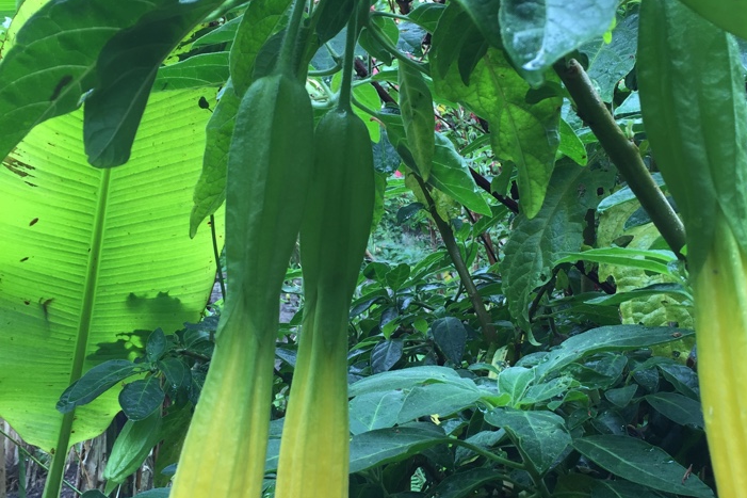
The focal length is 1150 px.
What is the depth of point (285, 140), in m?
0.370
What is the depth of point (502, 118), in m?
0.459
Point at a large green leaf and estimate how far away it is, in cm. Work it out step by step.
Location: (503, 109)
Opposite edges: (441, 15), (550, 175)
Size in pixels = sqrt((550 - 441)^2 + (175 - 15)^2) = 194 px
True size ≈ 7.7 cm
Distance from the camera = focal length * true size / size in pixels = 1150 * 7.7 / 194 = 45.6 cm
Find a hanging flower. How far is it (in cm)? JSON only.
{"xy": [319, 415], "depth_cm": 39.1}
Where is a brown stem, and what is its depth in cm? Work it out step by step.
Location: (621, 153)
Opposite edges: (562, 61), (681, 255)
Size in pixels = sqrt((681 - 562)^2 + (255 - 61)^2) = 228 px
True size ≈ 8.3 cm
Distance from the camera = focal length * true size / size in pixels = 1150 * 8.3 / 228 = 41.9 cm
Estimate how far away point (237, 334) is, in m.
0.370
